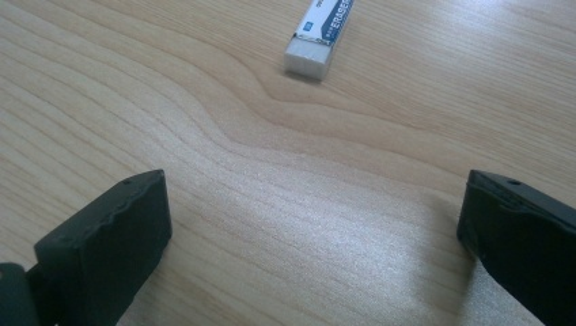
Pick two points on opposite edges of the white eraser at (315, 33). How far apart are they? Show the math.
Actual size ~ 1.7 cm
Edge pixels: (299, 27), (336, 42)
Size in pixels = sqrt((336 - 299)**2 + (42 - 27)**2) = 40 px
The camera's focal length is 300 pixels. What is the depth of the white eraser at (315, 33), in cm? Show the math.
Depth = focal length * actual size / size in pixels = 300 * 1.7 / 40 = 12.8 cm
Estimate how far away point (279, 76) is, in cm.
12.6
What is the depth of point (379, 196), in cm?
10.2
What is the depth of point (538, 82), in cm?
12.5
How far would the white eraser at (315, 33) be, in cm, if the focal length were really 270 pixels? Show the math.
Depth = focal length * actual size / size in pixels = 270 * 1.7 / 40 = 11.5 cm
